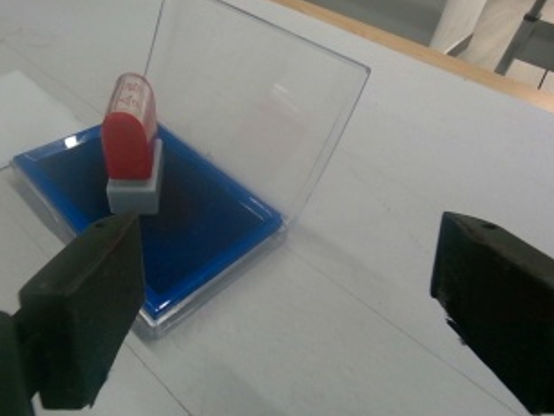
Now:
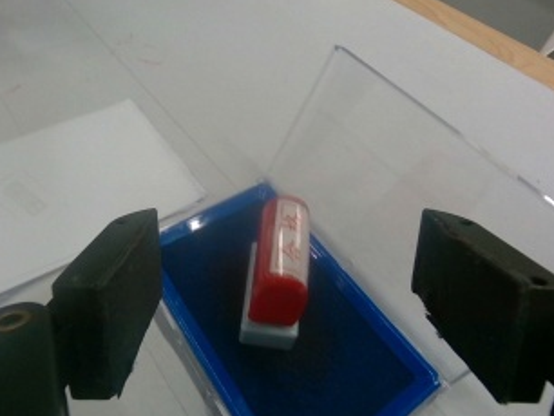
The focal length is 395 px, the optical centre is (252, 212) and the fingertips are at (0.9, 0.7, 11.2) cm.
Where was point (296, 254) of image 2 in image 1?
[133, 103]
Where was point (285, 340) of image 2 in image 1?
[147, 199]
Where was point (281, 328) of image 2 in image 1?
[140, 184]
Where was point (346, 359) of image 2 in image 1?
[205, 214]
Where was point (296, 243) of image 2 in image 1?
[134, 97]
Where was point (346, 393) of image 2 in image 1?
[204, 236]
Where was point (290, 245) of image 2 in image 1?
[129, 97]
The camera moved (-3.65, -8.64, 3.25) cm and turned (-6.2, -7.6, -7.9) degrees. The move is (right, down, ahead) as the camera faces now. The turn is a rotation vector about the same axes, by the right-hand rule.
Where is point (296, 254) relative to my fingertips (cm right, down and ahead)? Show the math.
Match in image 1: (133, 103)
Lens distortion: small
Corrected for the turn = (133, 103) rotated by (6.2, 7.6, 7.9) degrees = (204, 47)
Shift in y = 47 − 254 = -207 px
Pixels from centre = 47 − 212 = -165 px
Depth = (focal length × move down − pixels from centre × move ahead) / shift = (395 × (-8.64) − (-165) × 3.25) / (-207) = (-3412.8 − (-536.25)) / (-207) = -2876.55 / (-207) = 13.9 cm
Right of the camera = (x − centre x) × depth / focal length = (296 − 252) × 13.9 / 395 = 1.5 cm
Down from the camera = (y − centre y) × depth / focal length = (254 − 212) × 13.9 / 395 = 1.5 cm
Offset = (right, down, depth) − fingertips = (1.5, 1.5, 13.9) − (0.9, 0.7, 11.2) = (0.6, 0.8, 2.7) cm
Would closing now pinch that exact spot? no
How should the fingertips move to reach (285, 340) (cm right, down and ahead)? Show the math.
Match in image 1: (147, 199)
Lens distortion: small
Corrected for the turn = (147, 199) rotated by (6.2, 7.6, 7.9) degrees = (206, 146)
Shift in y = 146 − 340 = -194 px
Pixels from centre = 146 − 212 = -66 px
Depth = (focal length × move down − pixels from centre × move ahead) / shift = (395 × (-8.64) − (-66) × 3.25) / (-194) = (-3412.8 − (-214.5)) / (-194) = -3198.3 / (-194) = 16.5 cm
Right of the camera = (x − centre x) × depth / focal length = (285 − 252) × 16.5 / 395 = 1.4 cm
Down from the camera = (y − centre y) × depth / focal length = (340 − 212) × 16.5 / 395 = 5.3 cm
Offset = (right, down, depth) − fingertips = (1.4, 5.3, 16.5) − (0.9, 0.7, 11.2) = (0.5, 4.6, 5.3) cm
Would closing now pinch that exact spot? no
